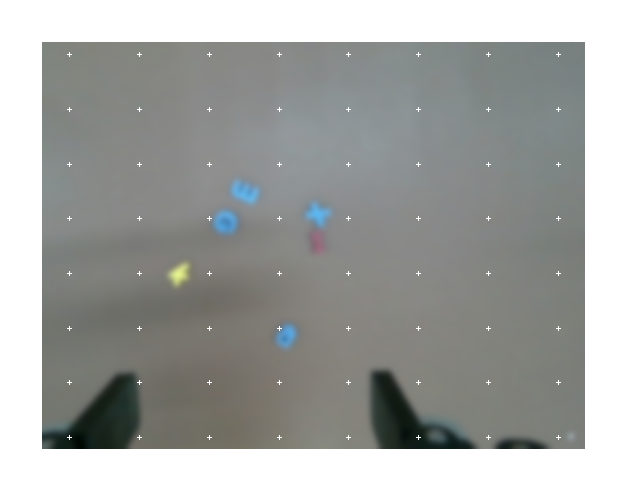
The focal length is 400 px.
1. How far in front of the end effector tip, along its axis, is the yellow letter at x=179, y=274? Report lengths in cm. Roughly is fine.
42 cm
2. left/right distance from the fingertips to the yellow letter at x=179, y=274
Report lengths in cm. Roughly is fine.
Left 13 cm
